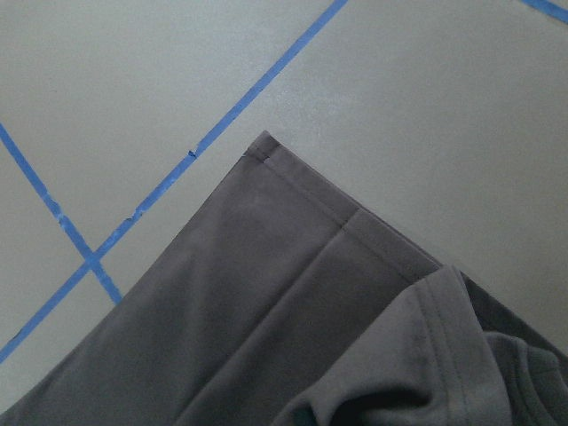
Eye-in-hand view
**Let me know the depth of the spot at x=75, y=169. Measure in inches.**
roughly 15.5 in

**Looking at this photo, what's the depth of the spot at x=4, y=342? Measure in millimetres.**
roughly 361 mm

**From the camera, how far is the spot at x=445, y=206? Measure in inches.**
roughly 11.3 in

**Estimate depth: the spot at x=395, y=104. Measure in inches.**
roughly 12.6 in

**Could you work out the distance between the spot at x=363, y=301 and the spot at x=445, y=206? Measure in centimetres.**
roughly 8.7 cm

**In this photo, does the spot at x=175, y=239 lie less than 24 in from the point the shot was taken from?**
yes

